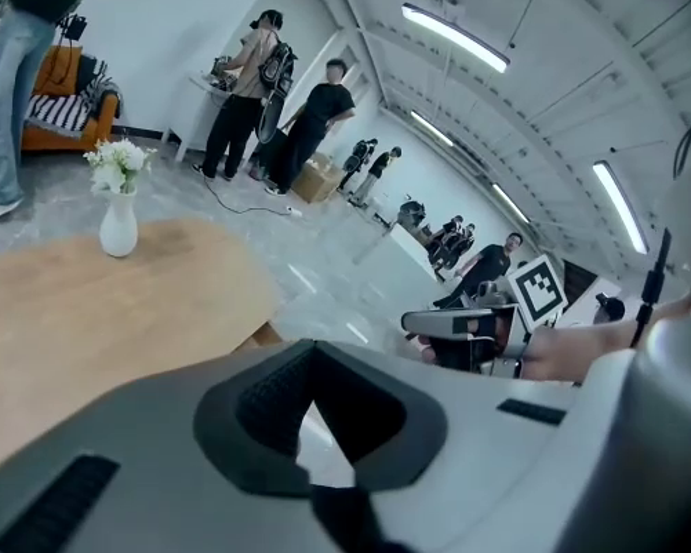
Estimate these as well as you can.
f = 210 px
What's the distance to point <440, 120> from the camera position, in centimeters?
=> It's 346.1 cm away.
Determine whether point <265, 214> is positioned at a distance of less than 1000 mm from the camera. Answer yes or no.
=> no
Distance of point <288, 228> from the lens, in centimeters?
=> Maybe 205.5 cm.
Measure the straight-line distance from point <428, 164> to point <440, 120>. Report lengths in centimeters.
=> I get 108.1 cm.
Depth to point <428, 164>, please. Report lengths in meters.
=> The depth is 4.396 m.
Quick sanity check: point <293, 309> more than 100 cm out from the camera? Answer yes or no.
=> yes
